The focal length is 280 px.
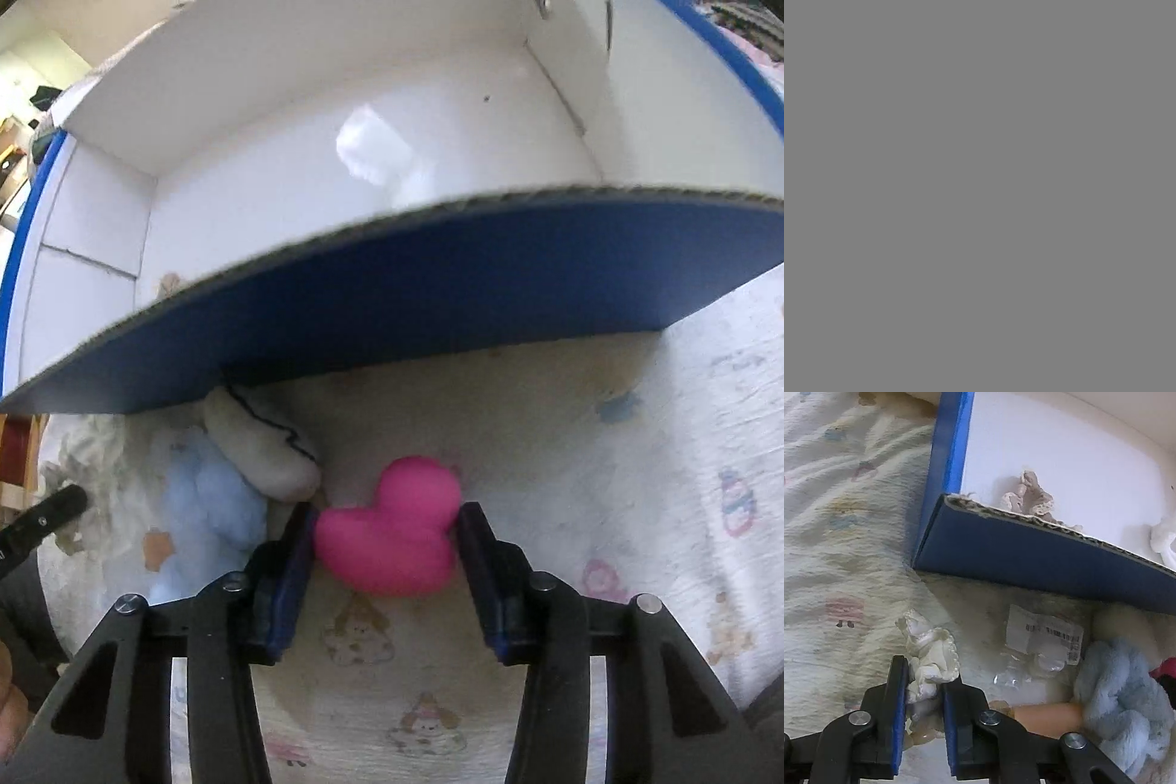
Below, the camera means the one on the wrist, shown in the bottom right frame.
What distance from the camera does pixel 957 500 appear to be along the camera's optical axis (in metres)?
0.068

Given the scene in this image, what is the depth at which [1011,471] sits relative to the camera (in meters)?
0.209

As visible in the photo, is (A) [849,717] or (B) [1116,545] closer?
(A) [849,717]

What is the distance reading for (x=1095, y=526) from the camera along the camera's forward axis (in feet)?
0.738

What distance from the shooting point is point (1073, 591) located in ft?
0.574

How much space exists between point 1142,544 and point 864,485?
252 mm

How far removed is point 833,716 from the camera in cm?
12.6

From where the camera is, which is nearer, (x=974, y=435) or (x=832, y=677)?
(x=832, y=677)

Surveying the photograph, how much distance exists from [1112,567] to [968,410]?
0.076 m

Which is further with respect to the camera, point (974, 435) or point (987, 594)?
point (974, 435)

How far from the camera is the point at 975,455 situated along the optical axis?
20.2cm

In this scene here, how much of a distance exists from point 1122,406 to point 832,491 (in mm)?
313

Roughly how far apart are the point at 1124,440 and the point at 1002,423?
6.12 inches

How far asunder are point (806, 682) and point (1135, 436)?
39.6 centimetres

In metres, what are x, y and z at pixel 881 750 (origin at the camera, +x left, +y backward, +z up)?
(0.026, -0.066, -0.046)

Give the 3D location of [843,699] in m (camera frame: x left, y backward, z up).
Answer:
(0.072, -0.132, -0.062)

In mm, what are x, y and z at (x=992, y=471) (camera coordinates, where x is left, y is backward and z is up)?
(-12, -204, 89)

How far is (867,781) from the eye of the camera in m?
0.115

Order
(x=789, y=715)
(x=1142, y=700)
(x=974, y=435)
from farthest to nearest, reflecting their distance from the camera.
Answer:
(x=974, y=435), (x=1142, y=700), (x=789, y=715)

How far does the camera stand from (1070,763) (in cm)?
6.3

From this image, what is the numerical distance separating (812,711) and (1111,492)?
0.291 metres

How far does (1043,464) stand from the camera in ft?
0.716

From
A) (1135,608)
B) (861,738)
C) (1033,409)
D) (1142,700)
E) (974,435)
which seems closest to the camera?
(861,738)
